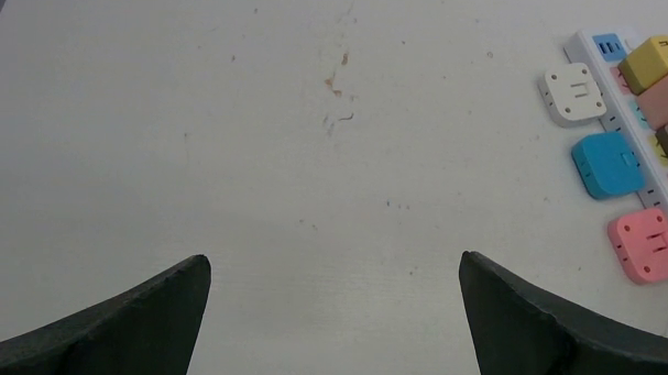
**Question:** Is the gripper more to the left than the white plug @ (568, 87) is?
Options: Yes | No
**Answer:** Yes

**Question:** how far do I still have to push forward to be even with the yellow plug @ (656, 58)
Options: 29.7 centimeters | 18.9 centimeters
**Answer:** 29.7 centimeters

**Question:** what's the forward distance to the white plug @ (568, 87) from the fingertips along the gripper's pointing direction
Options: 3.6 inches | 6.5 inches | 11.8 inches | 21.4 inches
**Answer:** 11.8 inches

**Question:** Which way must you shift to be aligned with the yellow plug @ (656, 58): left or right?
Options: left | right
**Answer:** right

